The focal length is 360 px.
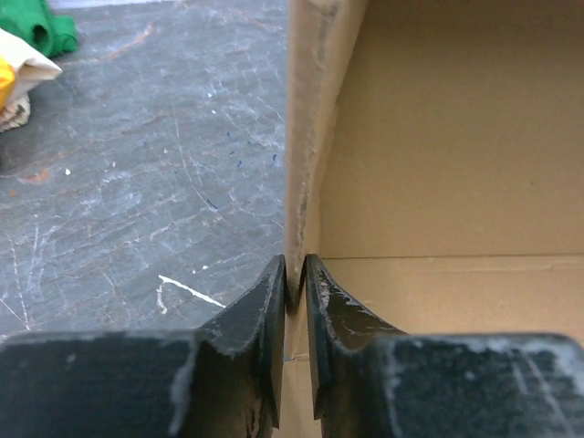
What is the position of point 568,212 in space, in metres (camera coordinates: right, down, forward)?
(0.144, -0.003, 0.186)

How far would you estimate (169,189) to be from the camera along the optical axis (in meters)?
0.26

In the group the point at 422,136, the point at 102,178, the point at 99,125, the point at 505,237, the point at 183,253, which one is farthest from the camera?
the point at 99,125

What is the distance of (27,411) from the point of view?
1.20 inches

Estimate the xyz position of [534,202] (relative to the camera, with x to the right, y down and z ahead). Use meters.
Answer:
(0.122, -0.008, 0.182)

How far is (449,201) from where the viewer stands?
0.18 meters

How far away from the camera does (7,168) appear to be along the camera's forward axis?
266mm

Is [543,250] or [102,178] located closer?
[543,250]

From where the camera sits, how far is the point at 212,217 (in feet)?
0.80

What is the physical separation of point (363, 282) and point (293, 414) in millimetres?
79

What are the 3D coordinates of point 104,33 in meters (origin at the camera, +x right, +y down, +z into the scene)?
(-0.207, -0.199, 0.378)

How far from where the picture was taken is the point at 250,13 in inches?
16.19

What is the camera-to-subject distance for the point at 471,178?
6.73 inches

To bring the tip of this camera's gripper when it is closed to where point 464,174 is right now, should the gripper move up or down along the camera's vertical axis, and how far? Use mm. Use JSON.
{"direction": "up", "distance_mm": 40}

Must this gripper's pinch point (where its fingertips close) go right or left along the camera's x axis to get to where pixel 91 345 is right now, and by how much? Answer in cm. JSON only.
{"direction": "left", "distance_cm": 1.7}

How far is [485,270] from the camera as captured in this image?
0.701ft

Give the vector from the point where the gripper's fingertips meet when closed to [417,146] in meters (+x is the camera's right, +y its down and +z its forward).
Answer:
(0.056, -0.052, 0.011)

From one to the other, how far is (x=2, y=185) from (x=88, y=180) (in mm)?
61

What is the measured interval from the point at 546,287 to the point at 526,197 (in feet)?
0.21

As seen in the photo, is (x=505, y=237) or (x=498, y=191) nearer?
(x=498, y=191)

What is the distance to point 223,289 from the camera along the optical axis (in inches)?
8.45

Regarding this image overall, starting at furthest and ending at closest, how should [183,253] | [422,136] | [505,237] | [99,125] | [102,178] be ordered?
[99,125]
[102,178]
[183,253]
[505,237]
[422,136]

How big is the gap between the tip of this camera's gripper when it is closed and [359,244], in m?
0.07

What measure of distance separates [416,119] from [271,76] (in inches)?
8.83

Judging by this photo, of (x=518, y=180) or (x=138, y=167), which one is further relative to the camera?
(x=138, y=167)

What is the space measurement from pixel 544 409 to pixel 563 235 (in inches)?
8.42

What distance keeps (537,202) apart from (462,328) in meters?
0.08
